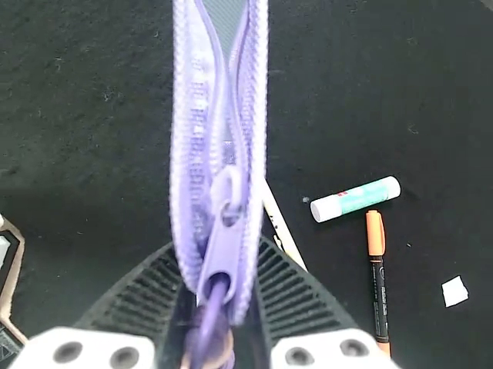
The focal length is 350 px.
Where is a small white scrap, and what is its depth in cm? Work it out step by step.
Location: (454, 290)
Edge pixels: (448, 281), (458, 303)
Size in pixels = √((458 − 448)² + (303 − 281)²) = 24 px
Real size ≈ 2.1 cm
Depth = focal length × real size / size in pixels = 350 × 2.1 / 24 = 30.6 cm
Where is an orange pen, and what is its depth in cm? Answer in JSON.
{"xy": [375, 269], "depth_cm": 31.3}
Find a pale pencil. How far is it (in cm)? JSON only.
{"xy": [281, 226], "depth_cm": 31.1}
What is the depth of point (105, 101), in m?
0.314
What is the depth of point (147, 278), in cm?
10.0
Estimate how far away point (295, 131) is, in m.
0.329
